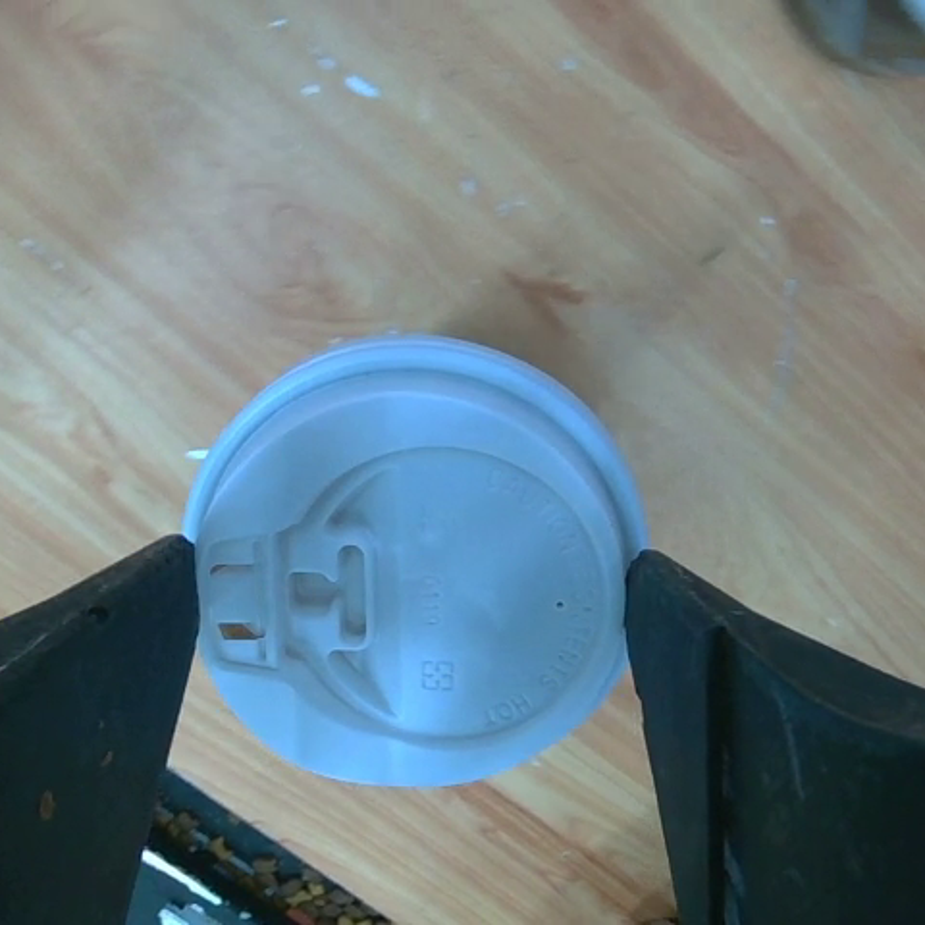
### Work out how far the lid is from the camera's viewpoint.
A) 4.6 cm B) 14.0 cm C) 8.0 cm D) 24.4 cm
B

### Determine the physical width of the lid.
A) 7.4 cm B) 3.5 cm
A

